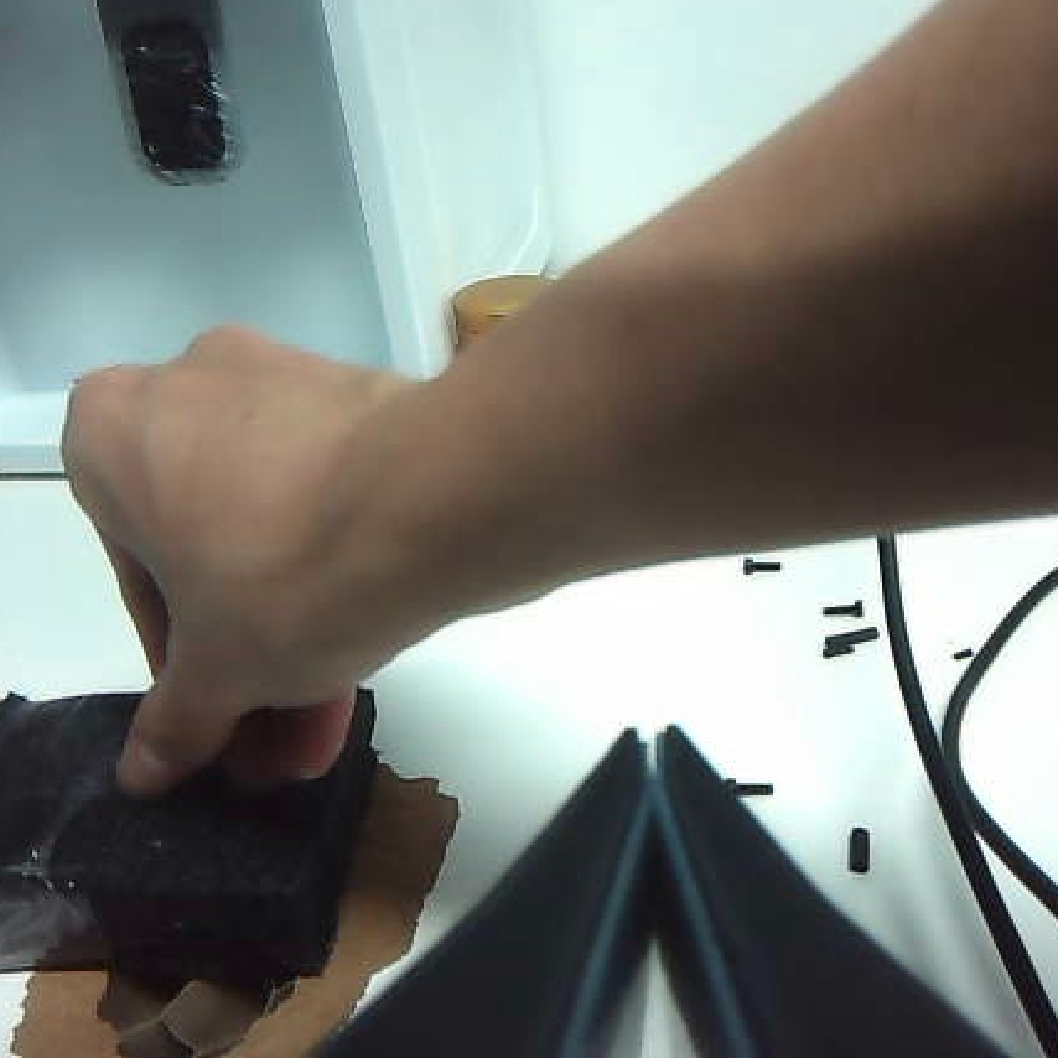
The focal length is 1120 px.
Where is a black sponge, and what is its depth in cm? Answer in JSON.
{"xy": [18, 865], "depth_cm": 25.7}
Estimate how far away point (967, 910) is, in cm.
27.0
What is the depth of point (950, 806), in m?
0.284
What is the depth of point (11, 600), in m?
0.409
